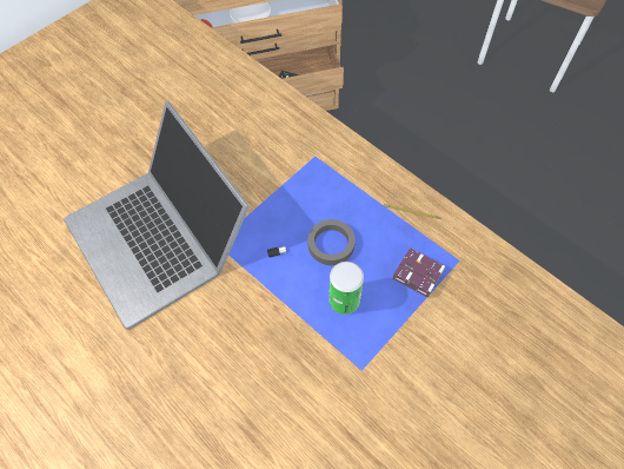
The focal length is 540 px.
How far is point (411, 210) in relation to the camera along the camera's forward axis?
1.253 m

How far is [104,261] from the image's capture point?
1194mm

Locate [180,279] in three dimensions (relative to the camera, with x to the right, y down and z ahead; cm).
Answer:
(-28.5, 9.9, 116.8)

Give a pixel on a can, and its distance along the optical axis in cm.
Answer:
(345, 286), 103.3 cm

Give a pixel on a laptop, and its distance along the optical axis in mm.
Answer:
(161, 226), 1235 mm

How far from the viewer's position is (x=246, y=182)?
131.0 centimetres

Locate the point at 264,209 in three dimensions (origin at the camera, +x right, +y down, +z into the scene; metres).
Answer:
(-0.112, -0.059, 1.270)

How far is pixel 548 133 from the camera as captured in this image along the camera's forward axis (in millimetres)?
2570

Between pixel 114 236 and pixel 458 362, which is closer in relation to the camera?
pixel 458 362

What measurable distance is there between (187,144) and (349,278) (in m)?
0.449

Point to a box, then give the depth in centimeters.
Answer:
(418,272), 115.0 centimeters

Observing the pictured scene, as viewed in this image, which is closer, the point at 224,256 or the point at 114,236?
the point at 224,256

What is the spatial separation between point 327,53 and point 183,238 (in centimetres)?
152.8

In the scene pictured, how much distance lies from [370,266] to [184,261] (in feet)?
1.343

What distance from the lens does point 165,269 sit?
1.181 meters

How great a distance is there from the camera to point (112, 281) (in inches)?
46.04

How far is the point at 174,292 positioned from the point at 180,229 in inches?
6.22

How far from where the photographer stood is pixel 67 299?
1162 mm

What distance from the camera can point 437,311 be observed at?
44.67 inches

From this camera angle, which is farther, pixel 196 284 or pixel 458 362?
pixel 196 284
